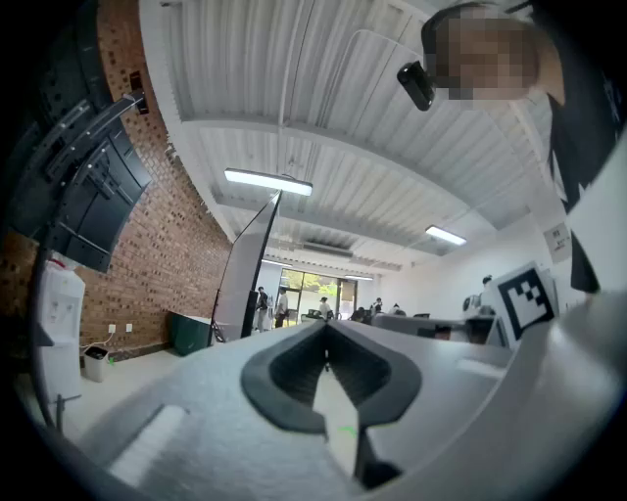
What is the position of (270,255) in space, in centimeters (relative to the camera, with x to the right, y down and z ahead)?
(-148.2, 23.7, 454.6)

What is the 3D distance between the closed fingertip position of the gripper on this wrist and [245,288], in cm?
58.7

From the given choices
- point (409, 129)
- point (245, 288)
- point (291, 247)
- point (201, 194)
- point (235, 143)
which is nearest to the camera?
point (245, 288)

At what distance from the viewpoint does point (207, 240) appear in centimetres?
222.0

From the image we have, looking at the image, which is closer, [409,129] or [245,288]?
[245,288]

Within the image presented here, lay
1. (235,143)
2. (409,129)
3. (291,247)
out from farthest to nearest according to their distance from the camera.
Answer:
(291,247) > (235,143) > (409,129)

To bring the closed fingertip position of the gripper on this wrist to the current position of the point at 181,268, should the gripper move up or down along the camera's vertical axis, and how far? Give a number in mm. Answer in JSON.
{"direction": "down", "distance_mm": 235}

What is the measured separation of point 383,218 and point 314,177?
146.1 centimetres

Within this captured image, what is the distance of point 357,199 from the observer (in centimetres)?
222.4

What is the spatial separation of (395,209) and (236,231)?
3.54 m

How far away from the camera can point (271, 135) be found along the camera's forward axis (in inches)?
54.93

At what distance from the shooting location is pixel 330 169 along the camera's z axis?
5.876 feet

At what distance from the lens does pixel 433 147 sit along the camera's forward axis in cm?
120.5

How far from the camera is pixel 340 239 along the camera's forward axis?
11.413ft

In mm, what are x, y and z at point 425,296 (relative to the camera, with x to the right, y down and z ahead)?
(2812, 1245, 3258)

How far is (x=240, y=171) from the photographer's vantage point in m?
1.47

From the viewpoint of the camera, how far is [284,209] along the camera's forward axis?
2630 millimetres

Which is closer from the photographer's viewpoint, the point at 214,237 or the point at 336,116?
the point at 336,116

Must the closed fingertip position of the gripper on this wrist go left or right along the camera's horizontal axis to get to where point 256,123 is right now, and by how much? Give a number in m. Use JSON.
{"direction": "left", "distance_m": 0.602}

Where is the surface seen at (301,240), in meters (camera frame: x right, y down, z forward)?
(-0.419, -0.210, 3.731)

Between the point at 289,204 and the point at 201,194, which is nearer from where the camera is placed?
the point at 201,194

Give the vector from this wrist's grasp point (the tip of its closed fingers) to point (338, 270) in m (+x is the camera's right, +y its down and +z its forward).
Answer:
(0.638, 0.638, 4.424)

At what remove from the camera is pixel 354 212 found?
2544 millimetres

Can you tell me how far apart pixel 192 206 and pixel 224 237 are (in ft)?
4.03

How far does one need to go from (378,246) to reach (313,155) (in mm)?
2723

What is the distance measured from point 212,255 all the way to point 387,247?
3910mm

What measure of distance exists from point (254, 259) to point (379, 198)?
6.926ft
